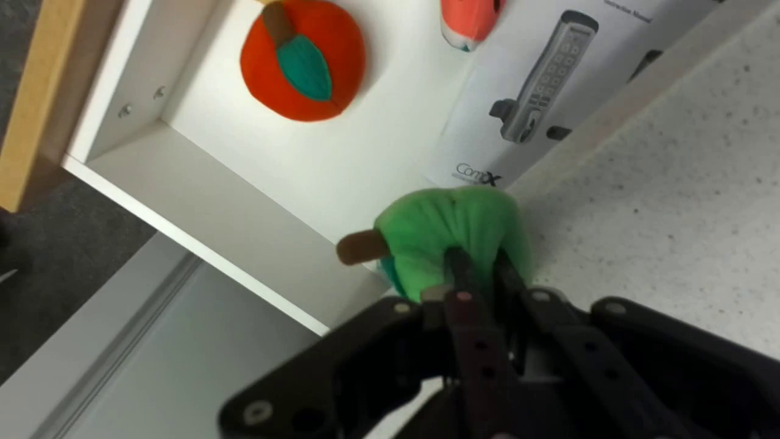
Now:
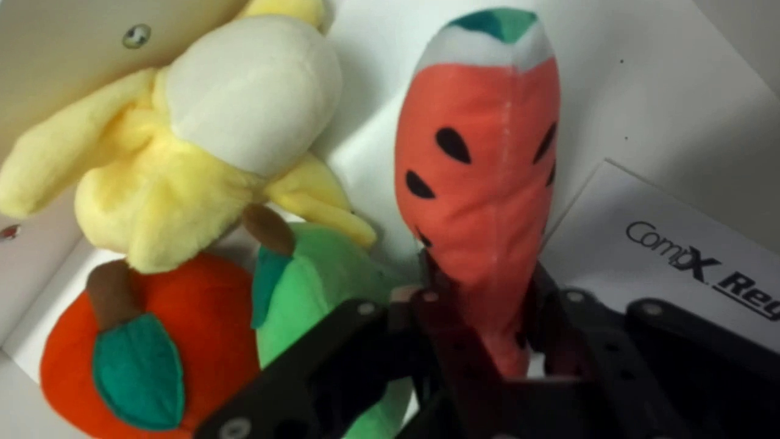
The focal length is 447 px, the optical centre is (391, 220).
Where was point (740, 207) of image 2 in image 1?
out of view
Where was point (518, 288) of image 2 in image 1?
on the gripper
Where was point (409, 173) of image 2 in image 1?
out of view
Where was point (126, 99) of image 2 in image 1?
out of view
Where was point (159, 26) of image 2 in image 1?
out of view
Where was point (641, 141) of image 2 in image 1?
out of view
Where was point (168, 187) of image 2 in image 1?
out of view
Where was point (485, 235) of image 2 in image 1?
out of view
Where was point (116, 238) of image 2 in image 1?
out of view
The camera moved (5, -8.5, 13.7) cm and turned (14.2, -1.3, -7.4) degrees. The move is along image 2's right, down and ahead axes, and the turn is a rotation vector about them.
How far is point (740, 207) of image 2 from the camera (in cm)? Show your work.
Same point in image 1: out of view, so can't triangulate
Depth ≈ 15.7 cm
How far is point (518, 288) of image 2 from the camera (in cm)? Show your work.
Same point in image 1: it moves with the camera, so can't triangulate
Depth ≈ 13.3 cm
